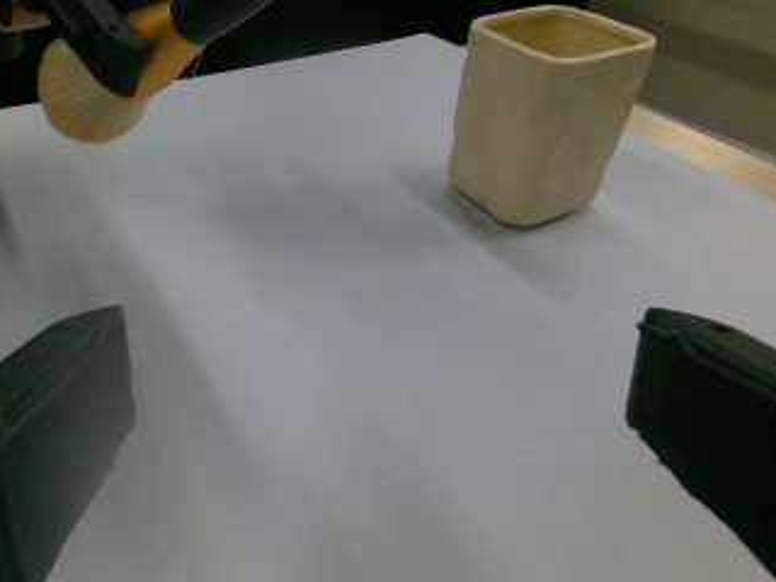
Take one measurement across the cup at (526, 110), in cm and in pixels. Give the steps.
True size ≈ 9.8 cm
Endpoints: (458, 88), (617, 141)
Size in the image = √((617 − 458)² + (141 − 88)²) = 168 px
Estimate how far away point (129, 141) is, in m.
0.43
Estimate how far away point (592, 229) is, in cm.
33.7
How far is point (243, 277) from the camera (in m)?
0.30
